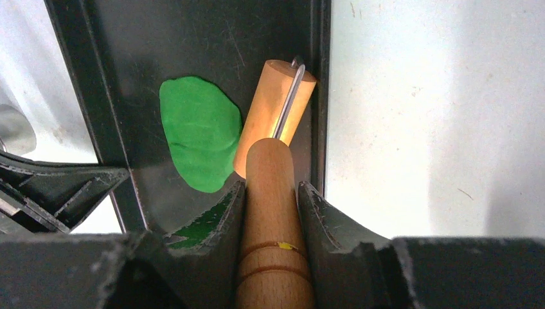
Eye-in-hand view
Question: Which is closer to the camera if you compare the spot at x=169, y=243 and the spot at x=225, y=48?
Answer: the spot at x=169, y=243

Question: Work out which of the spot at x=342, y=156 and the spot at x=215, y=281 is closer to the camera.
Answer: the spot at x=215, y=281

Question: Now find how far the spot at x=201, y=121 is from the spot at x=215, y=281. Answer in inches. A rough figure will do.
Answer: roughly 8 inches

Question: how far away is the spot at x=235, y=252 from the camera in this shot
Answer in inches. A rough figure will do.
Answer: roughly 4 inches

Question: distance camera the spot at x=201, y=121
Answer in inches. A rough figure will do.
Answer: roughly 10 inches

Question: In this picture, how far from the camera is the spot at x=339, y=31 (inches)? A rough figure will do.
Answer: roughly 8 inches

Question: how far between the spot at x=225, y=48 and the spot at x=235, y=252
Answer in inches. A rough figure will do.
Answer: roughly 7 inches

